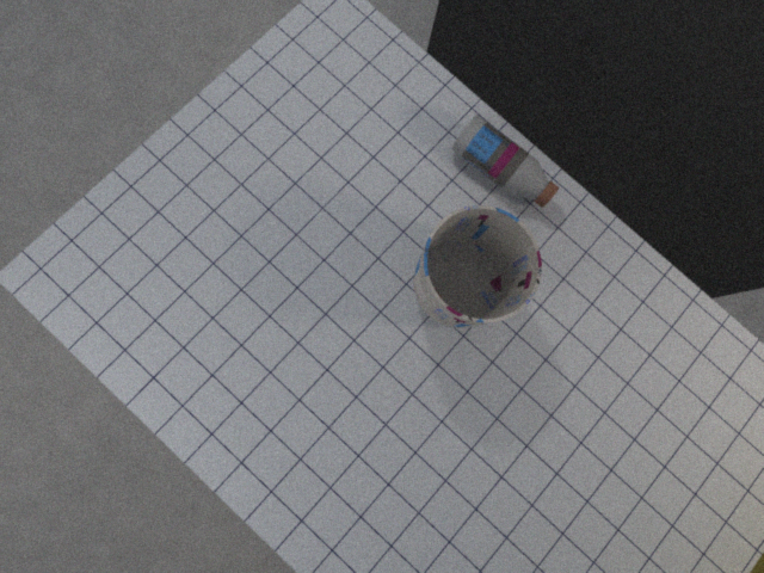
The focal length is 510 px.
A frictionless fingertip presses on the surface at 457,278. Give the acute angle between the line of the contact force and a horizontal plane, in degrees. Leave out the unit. 90
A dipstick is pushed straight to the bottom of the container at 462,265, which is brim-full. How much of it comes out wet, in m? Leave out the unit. 0.11
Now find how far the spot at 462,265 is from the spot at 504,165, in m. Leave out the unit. 0.12
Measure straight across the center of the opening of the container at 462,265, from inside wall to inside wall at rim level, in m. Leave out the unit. 0.11
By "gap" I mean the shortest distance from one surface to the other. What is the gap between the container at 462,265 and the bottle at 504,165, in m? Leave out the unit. 0.07
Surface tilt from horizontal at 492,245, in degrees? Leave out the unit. 87
